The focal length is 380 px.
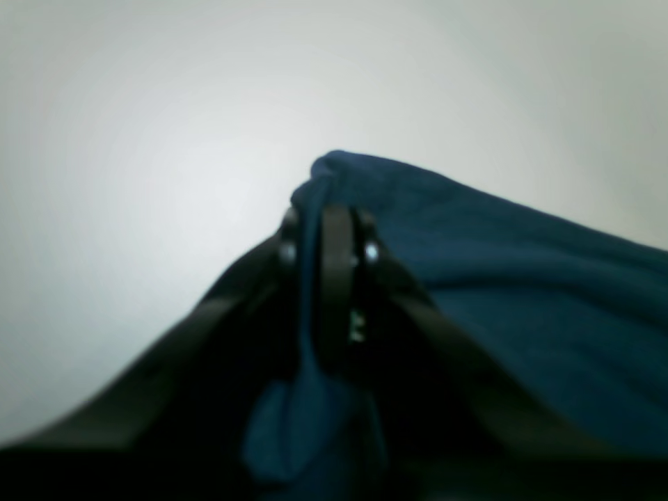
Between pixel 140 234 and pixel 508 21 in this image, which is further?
pixel 508 21

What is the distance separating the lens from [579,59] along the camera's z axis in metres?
0.189

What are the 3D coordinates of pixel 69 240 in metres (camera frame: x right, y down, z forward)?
(-0.074, -0.003, 0.102)

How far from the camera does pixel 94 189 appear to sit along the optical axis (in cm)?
10.9

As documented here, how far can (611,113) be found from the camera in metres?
0.183

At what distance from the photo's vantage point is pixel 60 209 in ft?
0.342

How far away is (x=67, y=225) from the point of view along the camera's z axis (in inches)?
4.07

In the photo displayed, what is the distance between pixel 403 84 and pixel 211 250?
0.101m

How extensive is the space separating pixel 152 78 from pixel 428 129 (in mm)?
102

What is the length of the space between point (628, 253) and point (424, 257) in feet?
0.297

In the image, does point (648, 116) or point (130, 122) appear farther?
point (648, 116)

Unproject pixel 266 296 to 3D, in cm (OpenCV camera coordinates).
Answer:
(-1.6, 1.1, 8.6)

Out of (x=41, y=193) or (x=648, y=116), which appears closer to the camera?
(x=41, y=193)

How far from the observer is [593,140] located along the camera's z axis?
17.4cm

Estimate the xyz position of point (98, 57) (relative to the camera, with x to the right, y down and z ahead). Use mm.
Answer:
(-78, -64, 121)

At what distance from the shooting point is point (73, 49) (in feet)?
0.393

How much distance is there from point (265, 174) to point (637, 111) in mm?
187

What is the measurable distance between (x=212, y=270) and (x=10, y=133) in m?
0.072

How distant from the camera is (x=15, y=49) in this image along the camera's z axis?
0.114 meters

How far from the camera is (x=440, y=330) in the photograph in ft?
0.247

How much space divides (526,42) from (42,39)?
19.8cm
